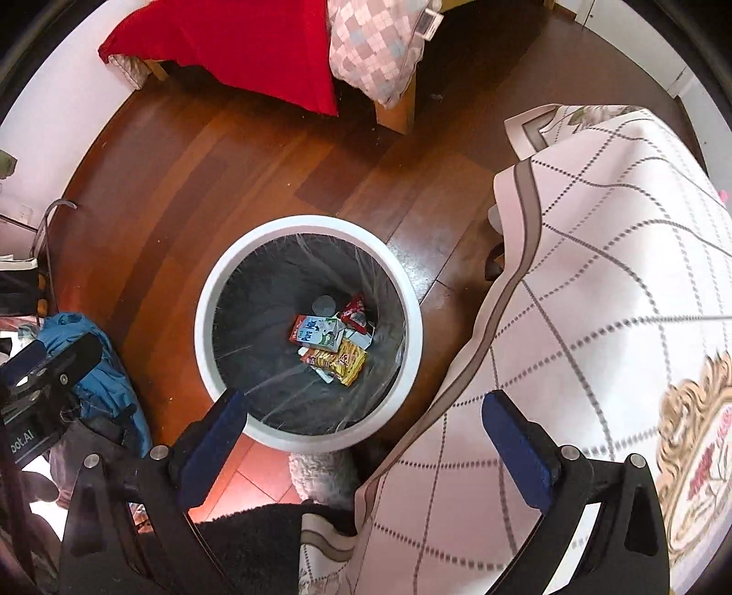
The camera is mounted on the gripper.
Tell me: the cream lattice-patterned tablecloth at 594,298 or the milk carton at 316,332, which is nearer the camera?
The cream lattice-patterned tablecloth.
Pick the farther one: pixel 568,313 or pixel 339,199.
Pixel 339,199.
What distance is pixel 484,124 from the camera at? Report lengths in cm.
56.3 cm.
